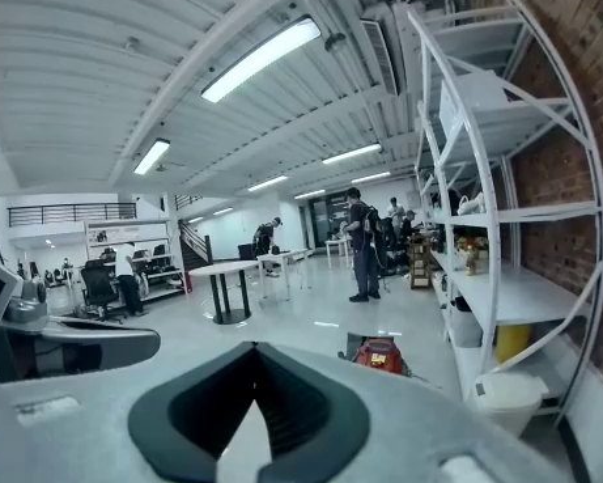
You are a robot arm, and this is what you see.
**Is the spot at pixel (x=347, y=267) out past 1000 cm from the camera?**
nope

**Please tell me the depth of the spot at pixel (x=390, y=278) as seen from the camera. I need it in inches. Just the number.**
147.3

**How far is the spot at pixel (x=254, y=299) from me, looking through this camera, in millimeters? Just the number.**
3363

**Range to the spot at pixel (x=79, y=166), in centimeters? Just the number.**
200.2

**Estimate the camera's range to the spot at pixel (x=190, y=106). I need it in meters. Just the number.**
1.989

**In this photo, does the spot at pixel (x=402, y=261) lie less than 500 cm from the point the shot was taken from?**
yep

